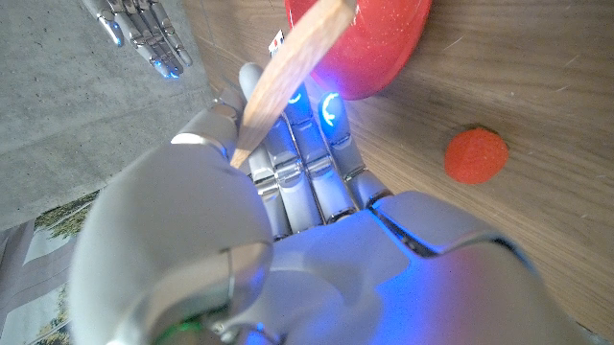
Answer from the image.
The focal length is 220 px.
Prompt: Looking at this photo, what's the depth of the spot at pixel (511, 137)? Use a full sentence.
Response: The range from the camera to the spot at pixel (511, 137) is 0.171 m.

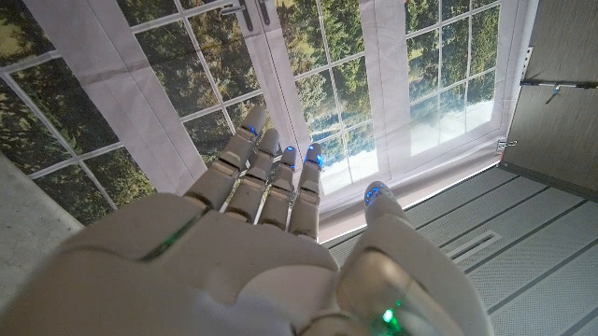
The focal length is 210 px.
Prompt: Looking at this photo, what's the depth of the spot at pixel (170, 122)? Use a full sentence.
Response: The range from the camera to the spot at pixel (170, 122) is 0.560 m.

